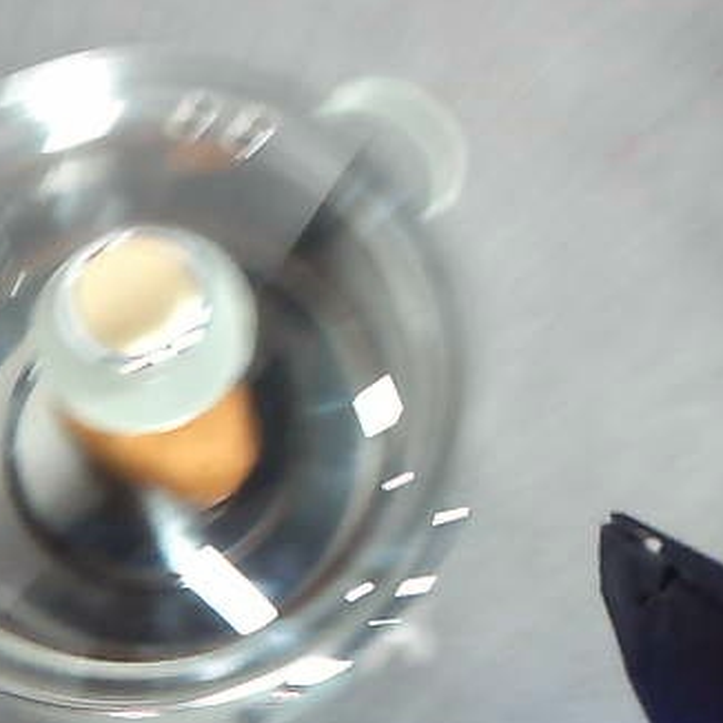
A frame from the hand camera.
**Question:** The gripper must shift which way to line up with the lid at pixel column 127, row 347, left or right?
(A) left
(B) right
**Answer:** (A)

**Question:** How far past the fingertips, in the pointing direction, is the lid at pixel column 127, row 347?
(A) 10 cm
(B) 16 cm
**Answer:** (B)

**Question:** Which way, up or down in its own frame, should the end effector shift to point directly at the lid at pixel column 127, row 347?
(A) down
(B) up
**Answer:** (A)

